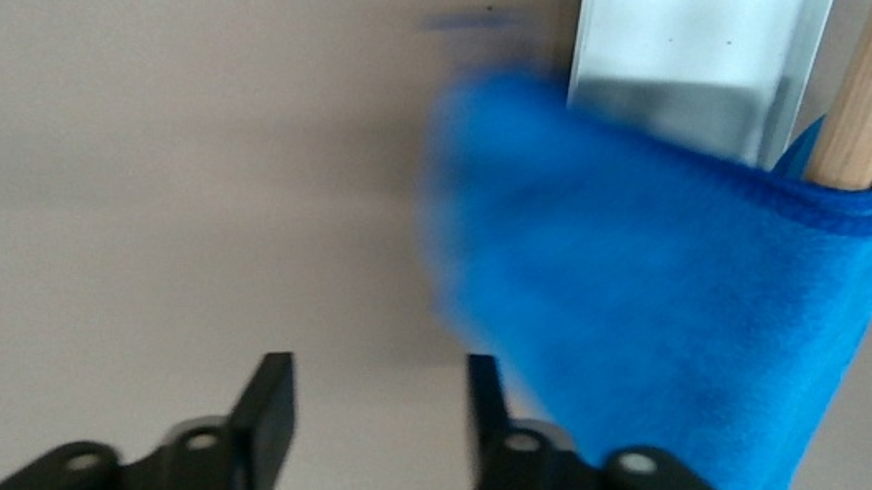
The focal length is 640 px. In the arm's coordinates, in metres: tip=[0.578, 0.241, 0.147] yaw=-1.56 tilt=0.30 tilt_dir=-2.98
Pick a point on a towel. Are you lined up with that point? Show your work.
Towel: pixel (663, 266)
Where the gripper would land: (379, 183)
Offset right in the image ≈ 0.099 m
Offset up in the image ≈ 0.004 m
Image right, in the arm's axes = (cos(yaw), sin(yaw)) = (cos(-1.56), sin(-1.56)) = (0.011, -1.000)
Image up, in the arm's axes = (-sin(yaw), cos(yaw)) = (1.000, 0.011)
Move = offset right · image right + offset up · image up = 0.099 · (0.011, -1.000) + 0.004 · (1.000, 0.011) = (0.005, -0.099) m
New position = tip + move = (0.578, 0.241) + (0.005, -0.099) = (0.583, 0.142) m
Length of the move = √(0.005² + (-0.099)²) = 0.099 m
Lined up (within 0.02 m)? 0.099 ≥ 0.02, so no
